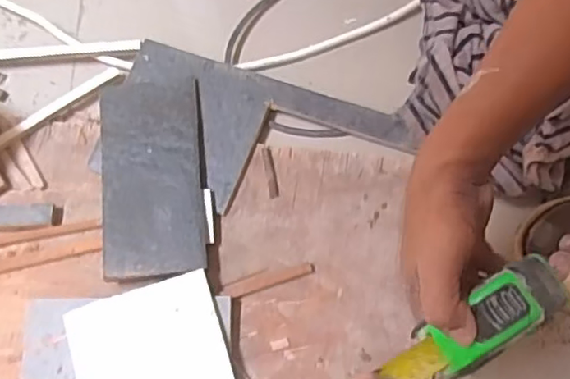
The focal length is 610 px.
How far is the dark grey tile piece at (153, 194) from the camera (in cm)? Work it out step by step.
Edges: (151, 81), (155, 278)
True size ≈ 18.9 cm
Size in pixels = √((155 − 151)² + (278 − 81)²) = 197 px
Distance from the camera = focal length × true size ÷ size in pixels = 610 × 18.9 ÷ 197 = 58.5 cm
